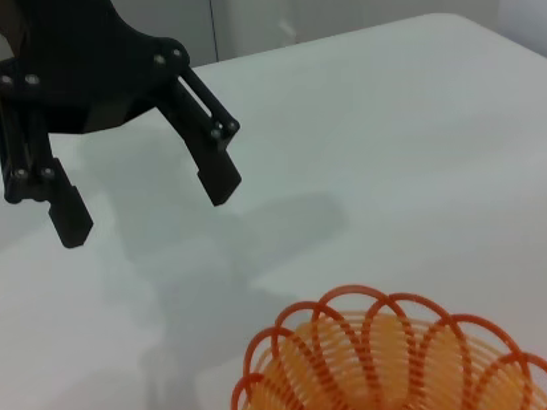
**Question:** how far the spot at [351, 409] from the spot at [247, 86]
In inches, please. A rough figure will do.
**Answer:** 16 in

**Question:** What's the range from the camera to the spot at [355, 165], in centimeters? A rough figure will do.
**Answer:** 60 cm

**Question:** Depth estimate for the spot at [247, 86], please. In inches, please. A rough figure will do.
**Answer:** 28 in

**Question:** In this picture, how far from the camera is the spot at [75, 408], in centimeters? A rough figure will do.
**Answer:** 41 cm

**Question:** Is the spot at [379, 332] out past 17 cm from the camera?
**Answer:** Yes

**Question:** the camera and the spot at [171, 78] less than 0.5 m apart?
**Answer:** Yes

